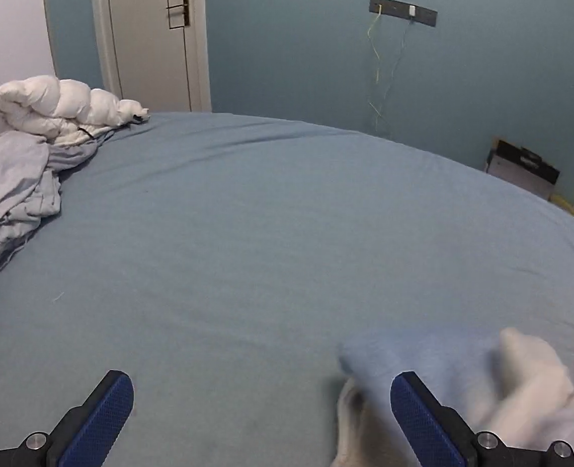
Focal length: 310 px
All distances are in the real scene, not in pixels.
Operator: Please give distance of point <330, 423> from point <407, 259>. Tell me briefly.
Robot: approx 25.3 cm
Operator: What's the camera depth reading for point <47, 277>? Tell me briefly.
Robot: 35.0 cm, roughly.
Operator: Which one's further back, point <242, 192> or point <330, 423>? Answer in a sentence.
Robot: Point <242, 192> is deeper.
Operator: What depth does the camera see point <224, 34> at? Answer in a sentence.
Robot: I'd estimate 150.4 cm.
